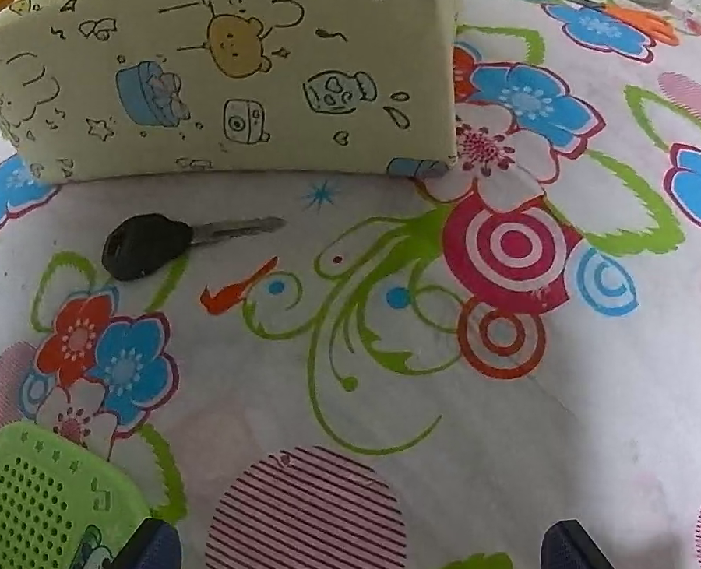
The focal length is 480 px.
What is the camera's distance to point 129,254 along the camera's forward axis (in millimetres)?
180

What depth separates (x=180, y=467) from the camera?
0.444 ft

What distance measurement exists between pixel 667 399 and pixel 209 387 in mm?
155

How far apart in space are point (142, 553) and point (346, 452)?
0.221ft

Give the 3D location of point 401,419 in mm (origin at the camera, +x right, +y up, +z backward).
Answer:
(15, -40, -139)

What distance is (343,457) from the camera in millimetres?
134

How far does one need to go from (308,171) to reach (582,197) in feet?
0.375

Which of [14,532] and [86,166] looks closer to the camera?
[14,532]

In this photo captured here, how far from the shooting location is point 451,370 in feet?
0.480

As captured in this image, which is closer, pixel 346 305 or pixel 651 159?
pixel 346 305

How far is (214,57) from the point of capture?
0.145 metres

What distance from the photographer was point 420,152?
0.169 m

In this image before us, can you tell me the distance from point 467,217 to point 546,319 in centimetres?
5.0

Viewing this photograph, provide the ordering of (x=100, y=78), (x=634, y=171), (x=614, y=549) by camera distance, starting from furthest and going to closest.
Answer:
1. (x=634, y=171)
2. (x=100, y=78)
3. (x=614, y=549)

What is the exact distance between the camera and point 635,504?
0.117m

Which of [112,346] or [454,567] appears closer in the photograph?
[454,567]

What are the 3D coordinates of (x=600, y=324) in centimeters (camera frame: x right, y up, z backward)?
(8.6, -1.1, -15.1)

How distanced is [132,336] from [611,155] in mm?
219

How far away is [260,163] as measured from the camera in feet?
0.621

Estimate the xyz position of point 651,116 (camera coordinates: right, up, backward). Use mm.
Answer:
(162, 103, -218)

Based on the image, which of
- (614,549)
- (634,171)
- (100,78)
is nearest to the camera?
(614,549)

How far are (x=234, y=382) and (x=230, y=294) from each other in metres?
0.034

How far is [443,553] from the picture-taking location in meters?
0.116
